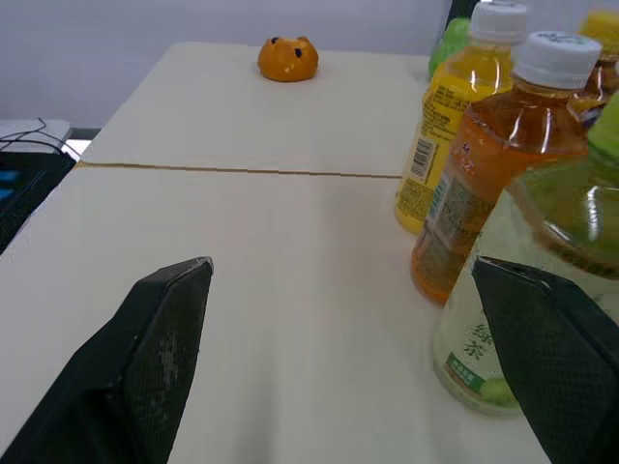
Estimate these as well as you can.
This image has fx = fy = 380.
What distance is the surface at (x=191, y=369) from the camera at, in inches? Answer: Approximately 3.2 inches.
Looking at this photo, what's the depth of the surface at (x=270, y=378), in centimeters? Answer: I'd say 20.4 centimeters.
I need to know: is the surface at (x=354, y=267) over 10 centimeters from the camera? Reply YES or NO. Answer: YES
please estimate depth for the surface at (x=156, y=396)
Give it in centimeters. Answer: Its depth is about 6.4 centimeters.
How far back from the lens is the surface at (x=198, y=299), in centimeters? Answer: Maybe 9.1 centimeters.
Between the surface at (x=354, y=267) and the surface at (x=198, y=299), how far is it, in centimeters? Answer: About 18.9 centimeters apart.
